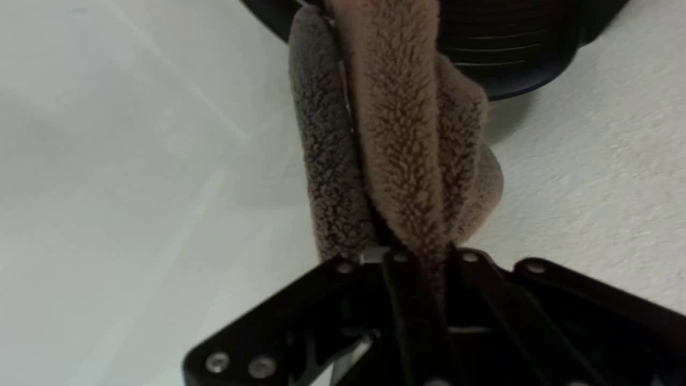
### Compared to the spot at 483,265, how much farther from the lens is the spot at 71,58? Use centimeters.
Looks like 84.1 cm.

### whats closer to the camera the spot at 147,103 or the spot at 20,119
The closer one is the spot at 20,119.

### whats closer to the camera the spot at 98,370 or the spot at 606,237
The spot at 606,237 is closest.

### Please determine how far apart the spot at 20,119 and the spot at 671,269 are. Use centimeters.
They're about 114.2 cm apart.

